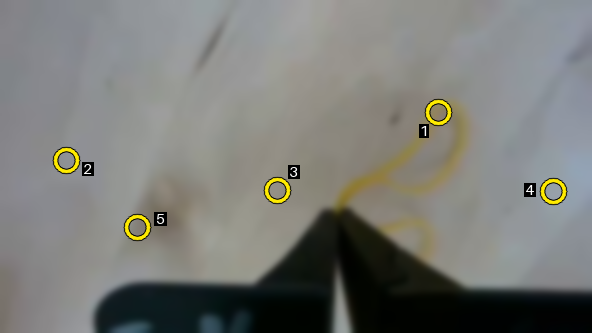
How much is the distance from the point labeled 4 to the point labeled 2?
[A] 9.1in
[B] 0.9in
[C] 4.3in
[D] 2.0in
A
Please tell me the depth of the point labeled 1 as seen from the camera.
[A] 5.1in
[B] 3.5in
A
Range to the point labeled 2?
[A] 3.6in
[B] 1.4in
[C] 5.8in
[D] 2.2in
C
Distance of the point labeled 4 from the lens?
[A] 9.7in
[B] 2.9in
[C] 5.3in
C
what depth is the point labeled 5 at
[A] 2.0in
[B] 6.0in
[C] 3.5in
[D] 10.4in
B
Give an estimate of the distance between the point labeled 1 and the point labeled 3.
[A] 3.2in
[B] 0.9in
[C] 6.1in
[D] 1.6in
A
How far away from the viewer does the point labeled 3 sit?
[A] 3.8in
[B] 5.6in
B
